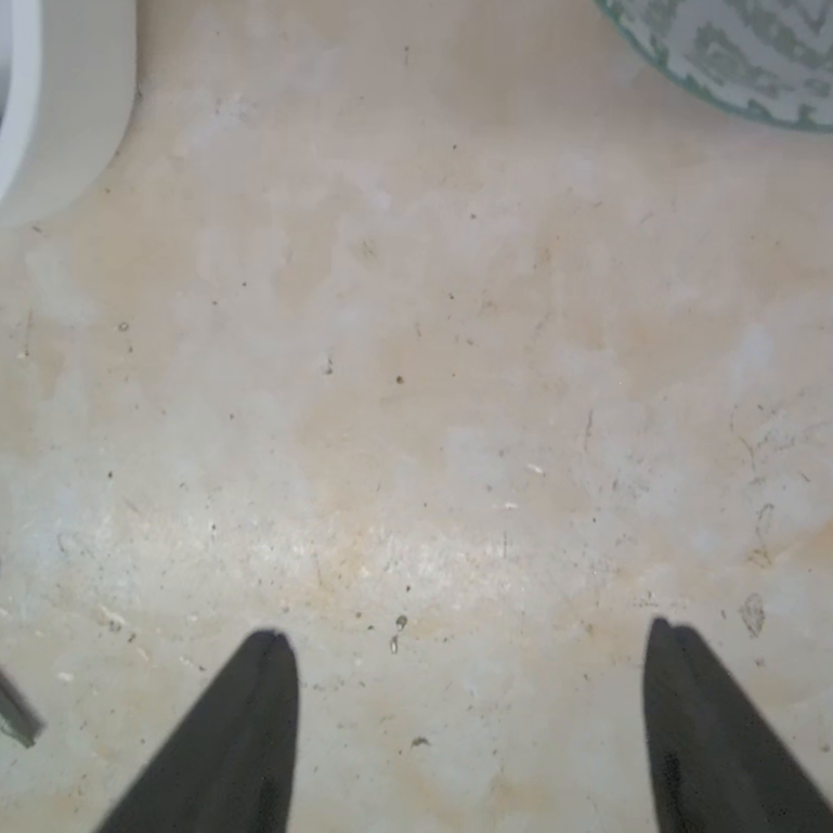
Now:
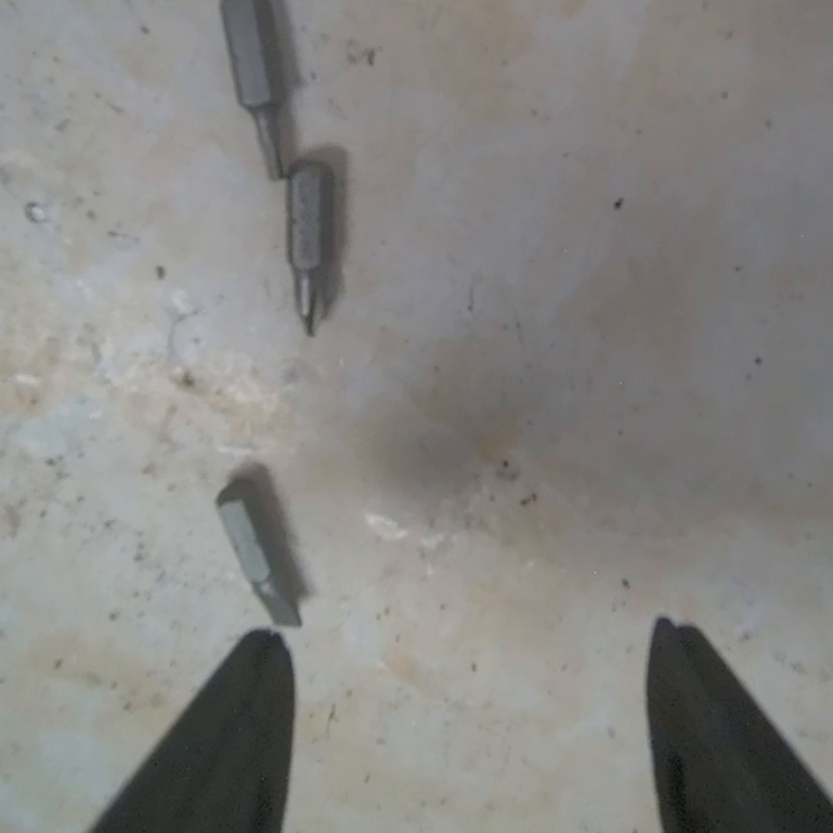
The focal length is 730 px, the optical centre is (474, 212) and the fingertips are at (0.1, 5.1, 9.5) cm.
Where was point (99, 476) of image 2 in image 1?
out of view
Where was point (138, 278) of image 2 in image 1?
out of view
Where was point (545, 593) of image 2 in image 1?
[161, 686]
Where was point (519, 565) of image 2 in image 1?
[141, 676]
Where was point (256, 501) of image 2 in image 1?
out of view
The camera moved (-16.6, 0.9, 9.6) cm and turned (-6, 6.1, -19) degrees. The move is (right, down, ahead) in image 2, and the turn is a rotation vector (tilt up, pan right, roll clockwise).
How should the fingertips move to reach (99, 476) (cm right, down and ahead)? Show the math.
Same point in image 1: out of view, so can't triangulate
Estimated depth ≈ 11.8 cm
Right of the camera ≈ -6.1 cm
Down from the camera ≈ 4.0 cm
From the fingertips = (right, down, depth) - fingertips = (-6.1, 4.0, 11.8) - (0.1, 5.1, 9.5) = (-6.2, -1.1, 2.3) cm
Between the fingers? no
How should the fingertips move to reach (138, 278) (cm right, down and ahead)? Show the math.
Same point in image 1: out of view, so can't triangulate
Estimated depth ≈ 11.2 cm
Right of the camera = (x - centre x) × depth / focal length = (138 - 474) × 11.2 / 730 = -5.2 cm
Down from the camera = (y - centre y) × depth / focal length = (278 - 212) × 11.2 / 730 = 1.0 cm
From the fingertips = (right, down, depth) - fingertips = (-5.2, 1.0, 11.2) - (0.1, 5.1, 9.5) = (-5.3, -4.1, 1.7) cm
Between the fingers? no
